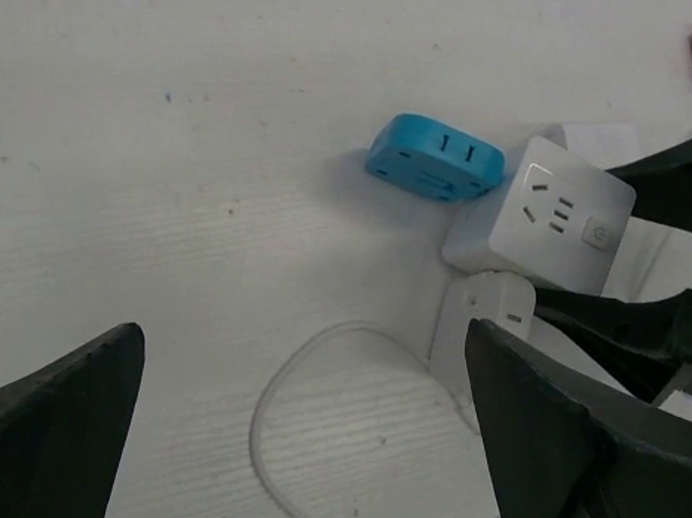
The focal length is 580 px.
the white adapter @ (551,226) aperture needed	6.3 centimeters.
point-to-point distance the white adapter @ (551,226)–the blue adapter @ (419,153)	6.7 centimeters.
